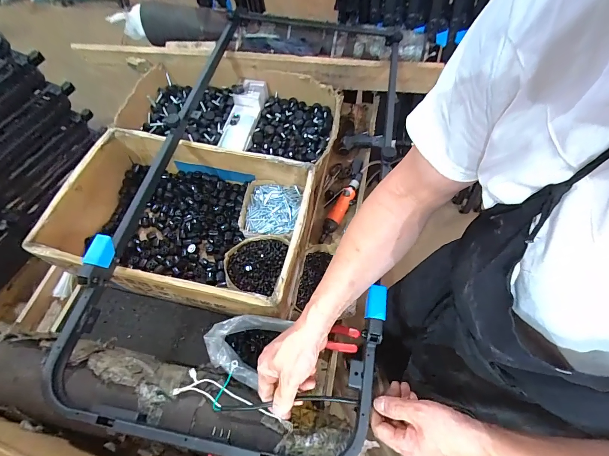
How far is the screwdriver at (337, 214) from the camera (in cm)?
89.5
